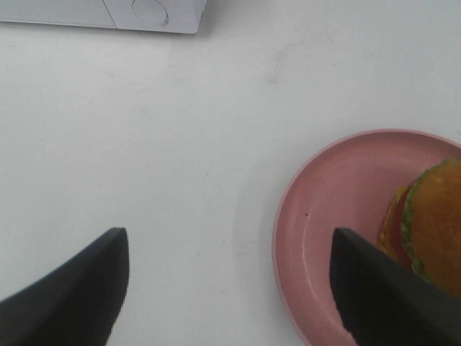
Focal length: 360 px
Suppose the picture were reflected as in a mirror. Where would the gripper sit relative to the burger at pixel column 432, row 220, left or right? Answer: Right
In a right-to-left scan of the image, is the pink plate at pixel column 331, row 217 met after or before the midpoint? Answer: Before
